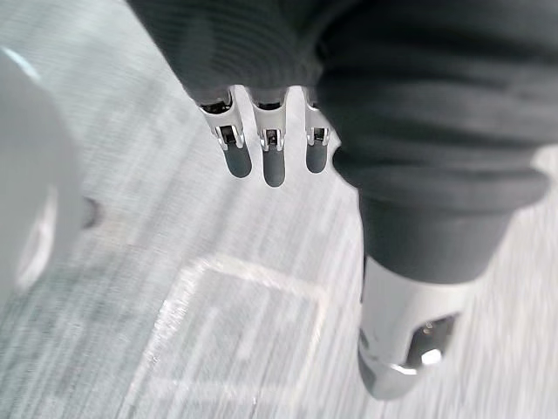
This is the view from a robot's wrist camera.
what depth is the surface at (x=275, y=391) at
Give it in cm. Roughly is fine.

62 centimeters

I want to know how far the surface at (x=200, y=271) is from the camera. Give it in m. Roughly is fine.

0.53 meters

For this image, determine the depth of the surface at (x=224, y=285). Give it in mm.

558 millimeters

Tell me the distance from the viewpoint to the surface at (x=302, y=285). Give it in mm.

668 millimeters

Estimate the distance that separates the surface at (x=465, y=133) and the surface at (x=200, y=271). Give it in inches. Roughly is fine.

21 inches

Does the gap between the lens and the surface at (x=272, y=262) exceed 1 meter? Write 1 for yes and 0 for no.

0

